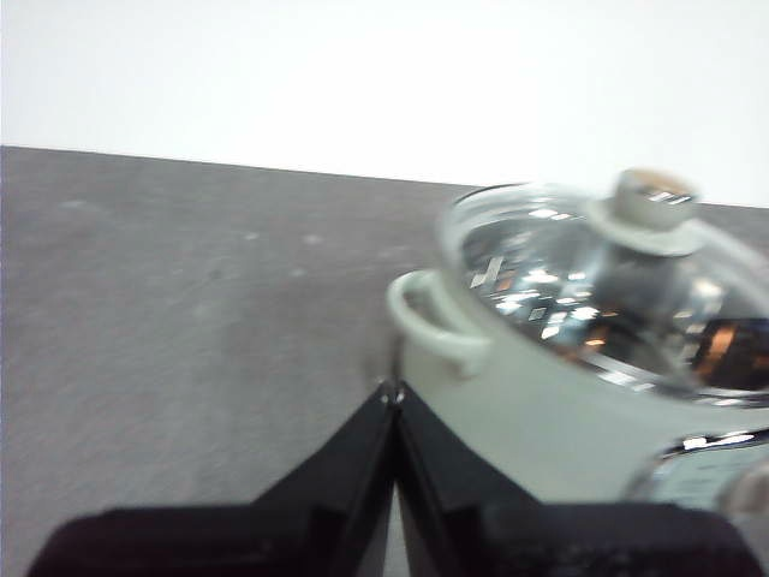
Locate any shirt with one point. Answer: I can't see the shirt here.
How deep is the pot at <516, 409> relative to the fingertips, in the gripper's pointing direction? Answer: 12.8 centimeters or so.
